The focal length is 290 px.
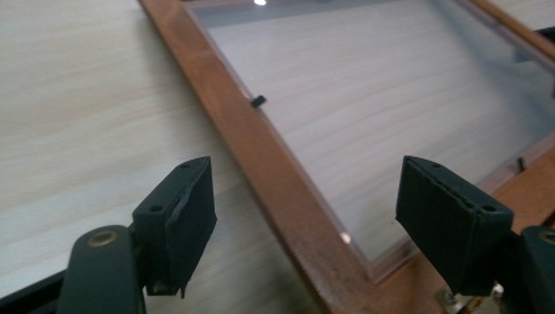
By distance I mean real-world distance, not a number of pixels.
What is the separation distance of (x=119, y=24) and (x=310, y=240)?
14.9cm

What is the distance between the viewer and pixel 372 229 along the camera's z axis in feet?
0.474

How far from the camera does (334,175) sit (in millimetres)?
150

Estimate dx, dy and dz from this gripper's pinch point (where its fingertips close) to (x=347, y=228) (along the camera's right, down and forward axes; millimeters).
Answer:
(25, 28, 27)

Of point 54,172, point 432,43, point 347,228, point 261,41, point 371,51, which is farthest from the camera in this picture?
point 432,43

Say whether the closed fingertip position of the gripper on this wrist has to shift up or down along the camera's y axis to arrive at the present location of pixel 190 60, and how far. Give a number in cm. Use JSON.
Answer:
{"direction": "up", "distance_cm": 4.6}

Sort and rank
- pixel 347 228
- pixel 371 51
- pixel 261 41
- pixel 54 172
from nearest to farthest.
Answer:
pixel 54 172 < pixel 347 228 < pixel 261 41 < pixel 371 51

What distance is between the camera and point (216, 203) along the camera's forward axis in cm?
12.7

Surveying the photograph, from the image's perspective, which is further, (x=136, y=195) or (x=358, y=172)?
(x=358, y=172)

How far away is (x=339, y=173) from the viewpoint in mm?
152

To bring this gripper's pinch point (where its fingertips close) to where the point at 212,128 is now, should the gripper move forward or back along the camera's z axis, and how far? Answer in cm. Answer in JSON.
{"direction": "forward", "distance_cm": 2.7}

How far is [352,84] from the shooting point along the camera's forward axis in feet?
0.598

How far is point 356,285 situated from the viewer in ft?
0.263

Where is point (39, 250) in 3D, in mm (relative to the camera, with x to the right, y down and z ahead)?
(-86, 34, 101)

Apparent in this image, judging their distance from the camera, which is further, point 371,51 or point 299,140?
point 371,51

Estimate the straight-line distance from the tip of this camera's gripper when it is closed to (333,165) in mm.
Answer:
44

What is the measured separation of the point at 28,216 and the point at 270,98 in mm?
117

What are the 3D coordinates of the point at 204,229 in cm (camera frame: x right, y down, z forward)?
(-2.2, 2.2, 8.5)

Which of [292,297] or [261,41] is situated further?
[261,41]

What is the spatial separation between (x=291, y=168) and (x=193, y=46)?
0.069 metres

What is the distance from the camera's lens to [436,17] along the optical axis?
0.246 m

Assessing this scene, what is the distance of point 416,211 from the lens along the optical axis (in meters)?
0.089

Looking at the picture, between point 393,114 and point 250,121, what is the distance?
118 mm

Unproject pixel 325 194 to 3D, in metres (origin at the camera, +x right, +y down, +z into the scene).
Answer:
(0.024, 0.019, 0.144)

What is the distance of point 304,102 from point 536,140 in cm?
19.0

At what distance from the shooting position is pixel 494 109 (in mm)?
217

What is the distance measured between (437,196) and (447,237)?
0.011 meters
